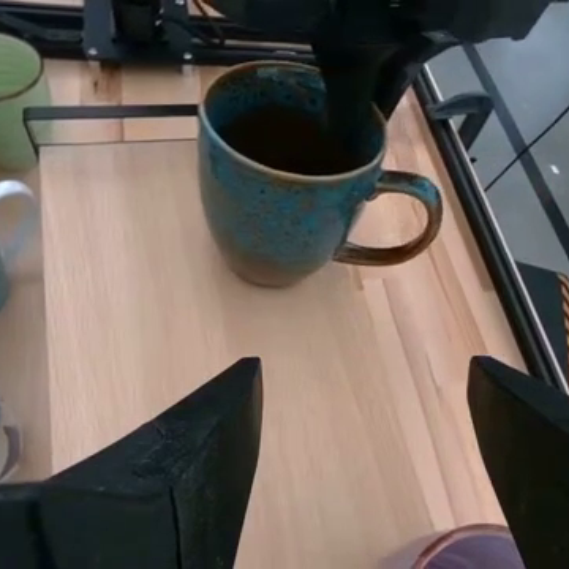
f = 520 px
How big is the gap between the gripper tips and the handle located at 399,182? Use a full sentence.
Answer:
The distance separating the handle located at 399,182 from the fingertips is 7.2 inches.
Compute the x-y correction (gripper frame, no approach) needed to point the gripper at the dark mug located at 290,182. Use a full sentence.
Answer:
The in-plane displacement between the gripper axis and the dark mug located at 290,182 amounts to 1.1 inches to the left and 0.7 inches up.
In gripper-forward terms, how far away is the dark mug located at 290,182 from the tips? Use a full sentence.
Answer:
Only counting the approach direction, the dark mug located at 290,182 is forward of the fingertip plane by 5.7 inches.
